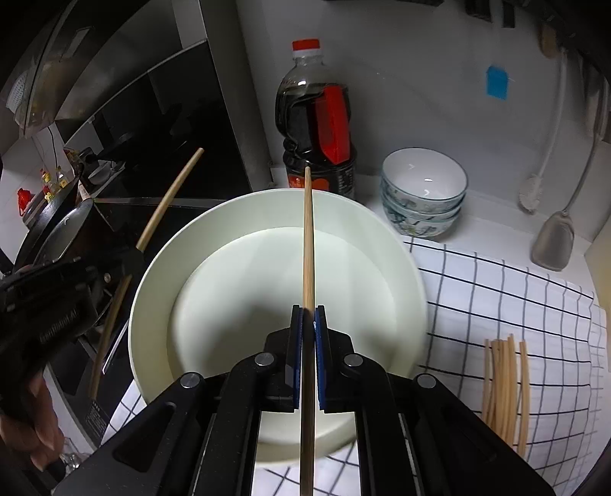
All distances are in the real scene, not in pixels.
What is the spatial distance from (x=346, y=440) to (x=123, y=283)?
0.188 metres

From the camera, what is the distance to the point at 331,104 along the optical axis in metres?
0.209

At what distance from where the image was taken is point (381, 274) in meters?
0.253

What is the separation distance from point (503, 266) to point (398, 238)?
0.599 ft

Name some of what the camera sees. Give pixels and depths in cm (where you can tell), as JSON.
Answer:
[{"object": "checked cloth", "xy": [496, 289], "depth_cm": 23.0}, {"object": "spatula", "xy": [553, 240]}, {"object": "white bowl", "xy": [183, 237], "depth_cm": 26.5}]

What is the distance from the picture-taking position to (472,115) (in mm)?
220

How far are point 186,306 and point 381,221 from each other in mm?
246

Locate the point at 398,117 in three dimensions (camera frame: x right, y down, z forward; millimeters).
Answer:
(132, -206, 275)

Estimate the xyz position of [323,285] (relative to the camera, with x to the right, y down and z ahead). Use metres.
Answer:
(0.018, 0.028, 0.257)

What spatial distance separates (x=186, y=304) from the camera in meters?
0.261

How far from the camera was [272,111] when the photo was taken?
1.084 feet

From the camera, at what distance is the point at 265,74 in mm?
277

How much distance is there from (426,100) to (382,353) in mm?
324

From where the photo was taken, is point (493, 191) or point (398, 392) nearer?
point (398, 392)

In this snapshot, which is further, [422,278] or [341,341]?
[422,278]

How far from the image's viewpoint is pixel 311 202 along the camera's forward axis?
17.3 cm

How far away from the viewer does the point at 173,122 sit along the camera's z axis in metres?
0.293

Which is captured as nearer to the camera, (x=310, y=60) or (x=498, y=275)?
(x=310, y=60)
